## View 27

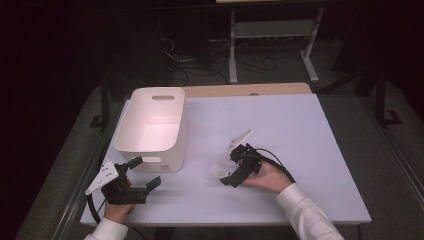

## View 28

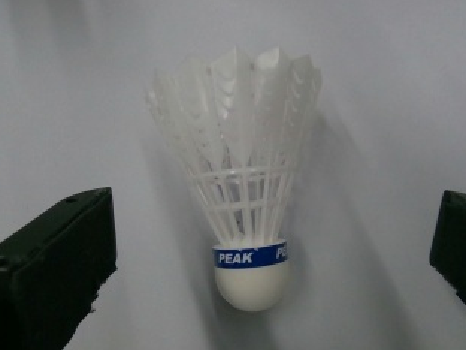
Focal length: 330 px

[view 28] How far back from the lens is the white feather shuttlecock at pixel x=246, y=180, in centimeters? That's 9.6 centimeters.
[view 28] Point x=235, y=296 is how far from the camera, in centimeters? Depth: 10.2 centimeters.
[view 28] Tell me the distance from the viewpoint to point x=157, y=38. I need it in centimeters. Somewhere near 17.0 centimeters.
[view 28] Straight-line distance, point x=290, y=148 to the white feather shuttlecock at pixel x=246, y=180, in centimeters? It's about 1.8 centimeters.
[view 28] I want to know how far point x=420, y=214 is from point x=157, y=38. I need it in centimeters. Close to 14.9 centimeters.
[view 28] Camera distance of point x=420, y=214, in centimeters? That's 12.3 centimeters.
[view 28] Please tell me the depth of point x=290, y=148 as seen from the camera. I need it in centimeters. Approximately 10.0 centimeters.
